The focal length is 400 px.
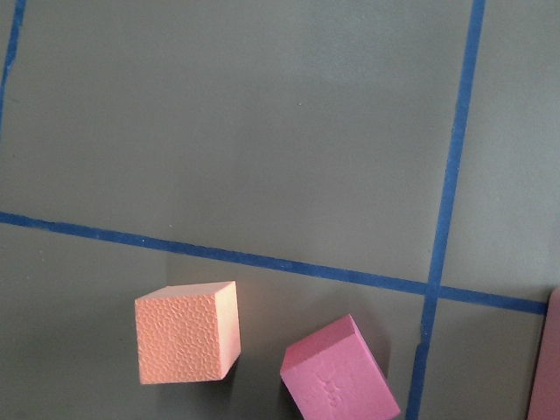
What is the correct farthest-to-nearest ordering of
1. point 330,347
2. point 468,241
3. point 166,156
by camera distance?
point 166,156 → point 468,241 → point 330,347

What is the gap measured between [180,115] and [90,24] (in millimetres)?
119

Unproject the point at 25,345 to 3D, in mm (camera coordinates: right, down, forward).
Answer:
(-228, 122, 360)

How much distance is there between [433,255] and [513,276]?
63 millimetres

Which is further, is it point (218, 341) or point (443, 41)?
point (443, 41)

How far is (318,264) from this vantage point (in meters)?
0.334

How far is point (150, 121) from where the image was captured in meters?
0.353

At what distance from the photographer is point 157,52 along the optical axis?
0.354m

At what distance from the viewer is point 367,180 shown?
0.332 m

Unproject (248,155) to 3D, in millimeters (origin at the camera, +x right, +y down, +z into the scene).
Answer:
(-27, -45, 343)

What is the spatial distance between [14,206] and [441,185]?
1.221ft

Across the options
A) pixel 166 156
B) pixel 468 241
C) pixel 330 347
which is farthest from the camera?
pixel 166 156

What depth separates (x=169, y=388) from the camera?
13.58 inches

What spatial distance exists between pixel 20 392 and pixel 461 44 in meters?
0.482

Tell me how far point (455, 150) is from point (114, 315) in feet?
1.045

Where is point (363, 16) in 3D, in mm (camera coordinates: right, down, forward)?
(68, -160, 336)

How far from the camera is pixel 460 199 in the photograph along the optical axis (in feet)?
1.062

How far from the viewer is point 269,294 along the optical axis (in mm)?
338

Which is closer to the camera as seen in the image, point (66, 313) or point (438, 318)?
point (438, 318)

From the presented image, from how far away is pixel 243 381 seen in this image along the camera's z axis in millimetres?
338

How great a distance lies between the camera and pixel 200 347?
28.1 centimetres

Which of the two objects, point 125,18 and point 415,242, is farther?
point 125,18

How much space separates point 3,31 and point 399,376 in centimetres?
46.3
